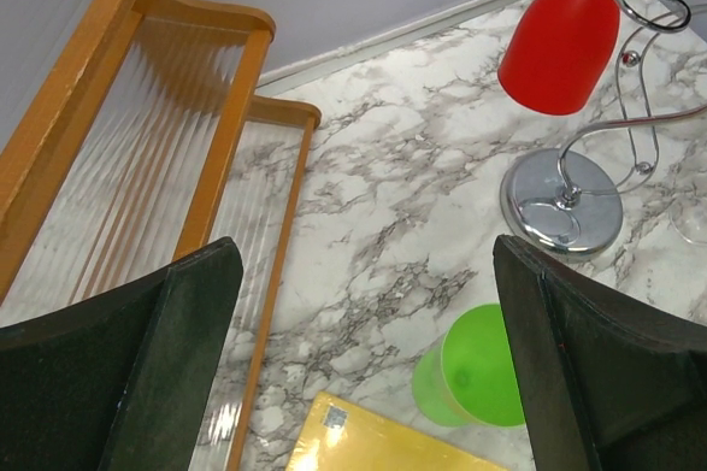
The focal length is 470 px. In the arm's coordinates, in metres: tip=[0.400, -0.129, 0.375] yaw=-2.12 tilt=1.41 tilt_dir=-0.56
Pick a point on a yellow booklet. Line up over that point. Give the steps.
Yellow booklet: pixel (343, 437)
Where the gripper would land: (349, 396)
Error right in the image: about -0.004 m
Error up in the image: about -0.037 m
Image right, in the arm's axes = (cos(yaw), sin(yaw)) = (cos(-2.12), sin(-2.12)) = (-0.522, -0.853)
Image up, in the arm's axes = (-sin(yaw), cos(yaw)) = (0.853, -0.522)
Move = error right * image right + error up * image up = -0.004 * (-0.522, -0.853) + (-0.037) * (0.853, -0.522) = (-0.029, 0.023) m
Target = tip + move = (0.400, -0.129) + (-0.029, 0.023) = (0.371, -0.106) m
Distance to move = sqrt((-0.029)^2 + 0.023^2) = 0.037 m
Lined up before moving (within 0.02 m)? 0.037 >= 0.02, so no
